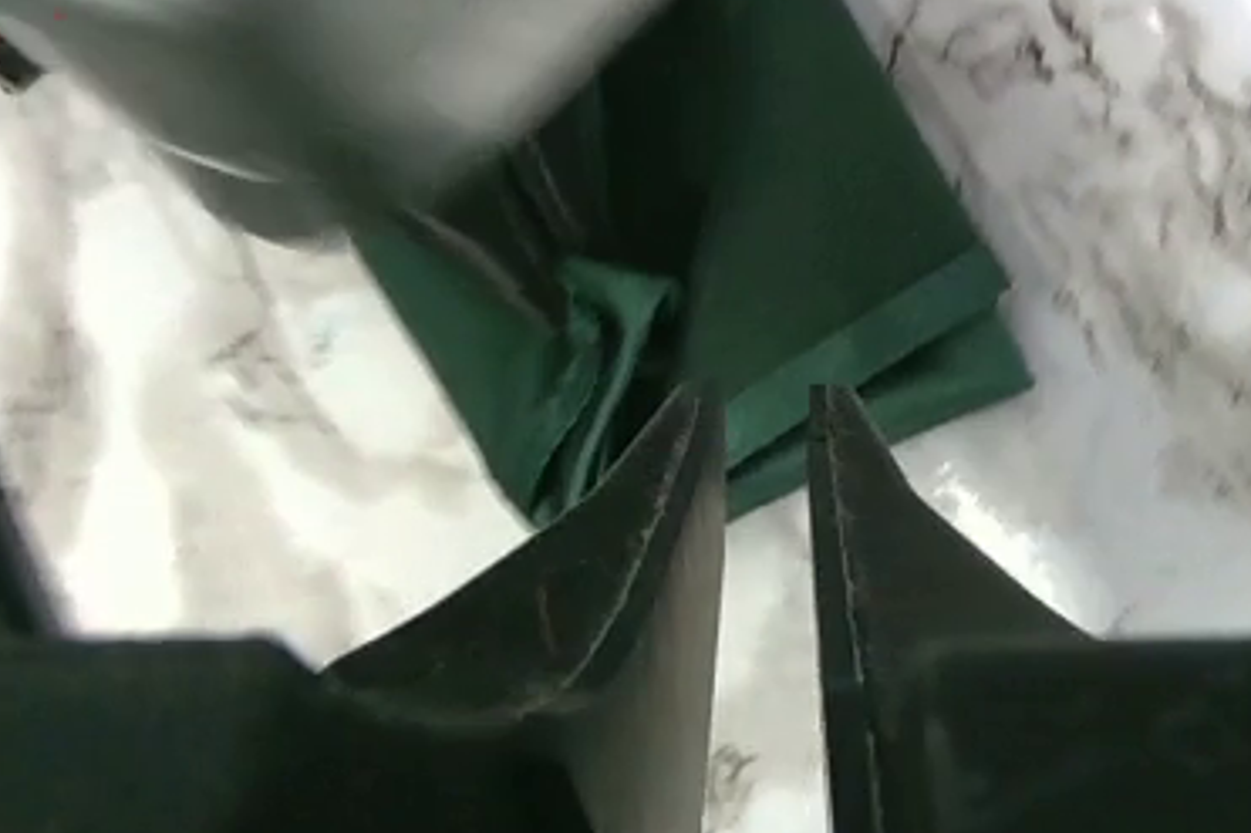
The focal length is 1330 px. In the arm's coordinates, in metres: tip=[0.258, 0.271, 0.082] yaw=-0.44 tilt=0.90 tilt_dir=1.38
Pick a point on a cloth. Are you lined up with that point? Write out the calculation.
Cloth: at (736, 220)
Going straight down, the gripper lands at: (878, 370)
Error right in the image ≈ -0.023 m
Error up in the image ≈ 0.022 m
Image right, in the arm's axes = (cos(yaw), sin(yaw)) = (cos(-0.44), sin(-0.44)) = (0.905, -0.426)
Image up, in the arm's axes = (-sin(yaw), cos(yaw)) = (0.426, 0.905)
Move = error right × image right + error up × image up = -0.023 × (0.905, -0.426) + 0.022 × (0.426, 0.905) = (-0.011, 0.030) m
Goal = tip + move = (0.258, 0.271) + (-0.011, 0.030) = (0.247, 0.301) m
Distance to move = √((-0.011)² + 0.030²) = 0.032 m
Lined up (within 0.02 m)? 0.032 ≥ 0.02, so no
